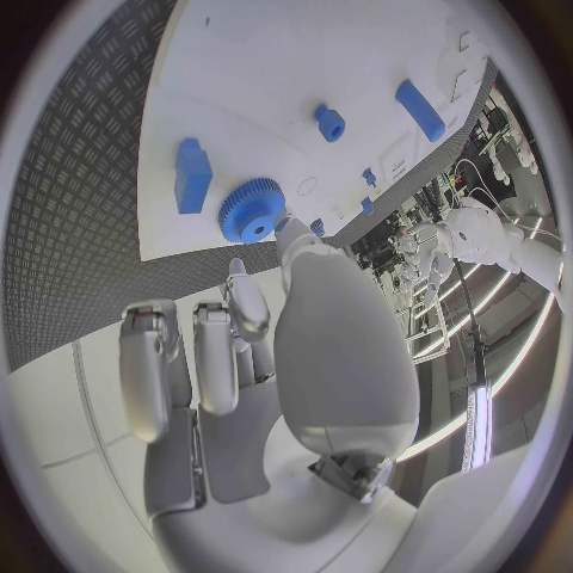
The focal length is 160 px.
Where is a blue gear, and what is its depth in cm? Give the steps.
Pixel: (247, 215)
Edge pixels: (225, 237), (278, 185)
Size in pixels = √((278 - 225)² + (237 - 185)²) = 74 px
Actual size ≈ 5.6 cm
Distance from the camera = focal length · actual size / size in pixels = 160 · 5.6 / 74 = 12.1 cm
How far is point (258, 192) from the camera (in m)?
0.112
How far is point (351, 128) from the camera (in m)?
0.102
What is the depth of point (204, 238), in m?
0.145
